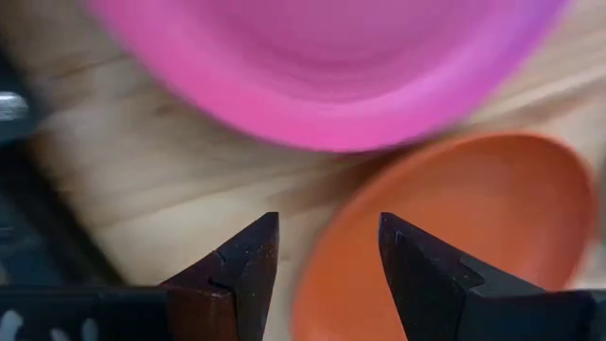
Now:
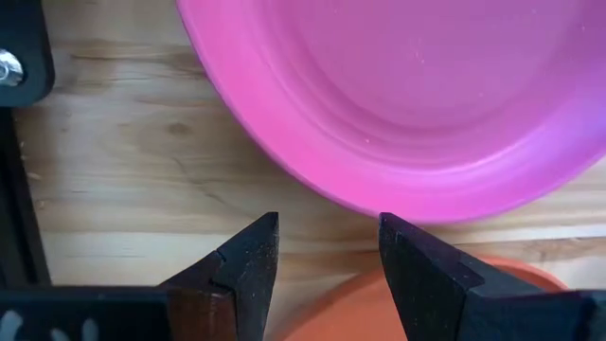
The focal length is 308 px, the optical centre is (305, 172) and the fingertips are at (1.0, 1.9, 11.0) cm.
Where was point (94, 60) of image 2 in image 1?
[70, 74]
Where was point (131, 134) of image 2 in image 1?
[127, 127]
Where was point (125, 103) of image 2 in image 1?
[112, 102]
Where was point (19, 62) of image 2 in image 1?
[20, 96]
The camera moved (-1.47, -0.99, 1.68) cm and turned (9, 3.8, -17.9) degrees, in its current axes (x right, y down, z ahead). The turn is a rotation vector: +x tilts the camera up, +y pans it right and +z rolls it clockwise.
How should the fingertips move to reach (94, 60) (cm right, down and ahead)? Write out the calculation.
Same point in image 1: (70, 74)
Lens distortion: small
Without the rotation = (70, 74) rotated by (-9, -3.8, 17.9) degrees = (85, 52)
Disparity in x = 85 - 94 = -9 px, too small to triangulate
Depth by eye ~ 11.4 cm
Right of the camera = (x - centre x) * depth / focal length = (94 - 305) * 11.4 / 308 = -7.8 cm
Down from the camera = (y - centre y) * depth / focal length = (60 - 172) * 11.4 / 308 = -4.1 cm
From the fingertips = (right, down, depth) - fingertips = (-7.8, -4.1, 11.4) - (1.0, 1.9, 11.0) = (-8.8, -6.0, 0.4) cm
Between the fingers? no
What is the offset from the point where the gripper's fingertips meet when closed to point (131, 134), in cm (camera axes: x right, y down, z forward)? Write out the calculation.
Same point in image 1: (127, 127)
Lens distortion: small
Without the rotation = (127, 127) rotated by (-9, -3.8, 17.9) degrees = (119, 118)
Disparity in y = 118 - 134 = -16 px
Pixels from centre = 118 - 172 = -54 px
Depth = (focal length * move down - pixels from centre * move ahead) / disparity = (308 * (-0.99) - (-54) * 1.68) / (-16) = (-304.92 - (-90.72)) / (-16) = -214.2 / (-16) = 13.4 cm
Right of the camera = (x - centre x) * depth / focal length = (131 - 305) * 13.4 / 308 = -7.6 cm
Down from the camera = (y - centre y) * depth / focal length = (134 - 172) * 13.4 / 308 = -1.7 cm
From the fingertips = (right, down, depth) - fingertips = (-7.6, -1.7, 13.4) - (1.0, 1.9, 11.0) = (-8.6, -3.6, 2.4) cm
Between the fingers? no
